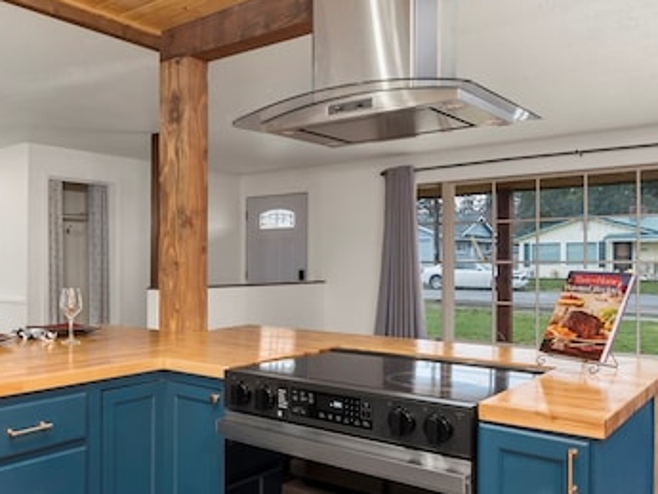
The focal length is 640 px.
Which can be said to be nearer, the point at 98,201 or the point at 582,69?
the point at 582,69

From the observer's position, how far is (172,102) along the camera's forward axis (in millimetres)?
3082

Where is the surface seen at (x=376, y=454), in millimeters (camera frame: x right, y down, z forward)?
(111, 514, 1615)

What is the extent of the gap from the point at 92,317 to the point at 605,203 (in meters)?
4.90

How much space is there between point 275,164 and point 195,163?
442 cm

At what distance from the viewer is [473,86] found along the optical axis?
197cm

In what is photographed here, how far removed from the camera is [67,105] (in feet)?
14.5

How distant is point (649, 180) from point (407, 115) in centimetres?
434

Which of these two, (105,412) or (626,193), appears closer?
(105,412)

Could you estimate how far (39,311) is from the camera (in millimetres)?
5605

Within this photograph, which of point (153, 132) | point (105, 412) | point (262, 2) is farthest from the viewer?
point (153, 132)

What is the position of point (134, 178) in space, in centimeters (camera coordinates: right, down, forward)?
(-210, -74, 670)

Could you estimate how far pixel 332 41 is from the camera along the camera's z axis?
219cm

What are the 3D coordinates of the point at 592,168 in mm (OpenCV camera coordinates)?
(2167, -652, 5921)

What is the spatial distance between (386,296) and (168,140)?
404cm

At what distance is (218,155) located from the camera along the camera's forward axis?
22.0ft

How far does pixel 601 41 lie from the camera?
141 inches

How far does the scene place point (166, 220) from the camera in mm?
3072

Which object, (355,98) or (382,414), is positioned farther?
(355,98)

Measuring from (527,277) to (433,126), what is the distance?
421cm

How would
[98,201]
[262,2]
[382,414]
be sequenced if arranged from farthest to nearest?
1. [98,201]
2. [262,2]
3. [382,414]

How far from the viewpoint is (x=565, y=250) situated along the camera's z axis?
19.9 feet

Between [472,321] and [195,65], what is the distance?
14.6 ft
